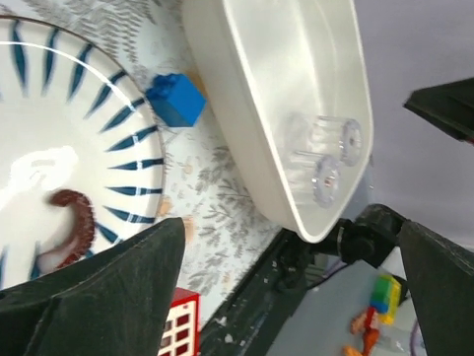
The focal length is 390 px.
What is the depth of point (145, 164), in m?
0.342
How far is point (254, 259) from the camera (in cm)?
51.4
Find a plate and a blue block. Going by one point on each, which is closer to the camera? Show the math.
Plate: at (72, 126), depth ≈ 29.1 cm
Blue block: at (172, 95), depth ≈ 33.8 cm
Compare the depths: 29.1 < 33.8
Answer: plate
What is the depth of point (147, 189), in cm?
34.5
